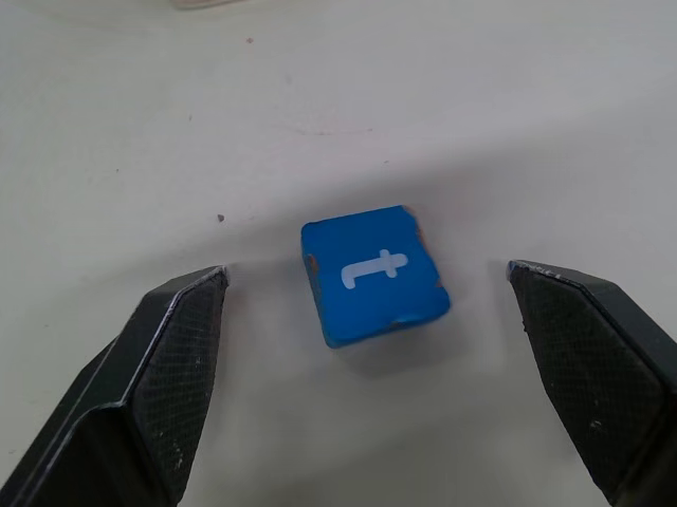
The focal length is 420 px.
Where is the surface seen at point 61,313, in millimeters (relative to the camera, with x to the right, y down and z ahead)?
(-65, 14, 99)

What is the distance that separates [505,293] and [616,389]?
0.048 meters

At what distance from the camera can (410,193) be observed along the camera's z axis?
12.5cm

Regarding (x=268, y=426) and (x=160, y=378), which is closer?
(x=160, y=378)

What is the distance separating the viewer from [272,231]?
0.375 ft

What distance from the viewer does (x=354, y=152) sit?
13.0 cm

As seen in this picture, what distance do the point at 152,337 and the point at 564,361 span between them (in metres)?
0.074

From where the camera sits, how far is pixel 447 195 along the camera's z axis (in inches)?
4.93

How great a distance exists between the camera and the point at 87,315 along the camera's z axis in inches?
3.93

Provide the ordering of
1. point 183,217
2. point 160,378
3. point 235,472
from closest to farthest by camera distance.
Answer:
point 160,378 → point 235,472 → point 183,217

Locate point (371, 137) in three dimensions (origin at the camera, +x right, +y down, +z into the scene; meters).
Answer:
(0.012, -0.037, 0.132)

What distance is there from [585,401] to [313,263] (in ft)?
0.199

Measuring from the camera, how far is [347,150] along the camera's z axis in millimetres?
129

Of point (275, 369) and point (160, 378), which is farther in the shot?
point (275, 369)

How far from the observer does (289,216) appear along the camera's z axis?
117 mm

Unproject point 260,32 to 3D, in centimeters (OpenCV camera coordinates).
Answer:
(-2.5, -7.8, 14.6)

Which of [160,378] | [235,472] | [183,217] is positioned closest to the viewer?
[160,378]

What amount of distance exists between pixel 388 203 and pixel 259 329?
0.052m

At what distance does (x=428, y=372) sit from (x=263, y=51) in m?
0.117

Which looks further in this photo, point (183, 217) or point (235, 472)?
point (183, 217)

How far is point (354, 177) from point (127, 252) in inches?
2.61

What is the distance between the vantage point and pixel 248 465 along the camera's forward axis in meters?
0.089

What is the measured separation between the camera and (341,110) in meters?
0.136
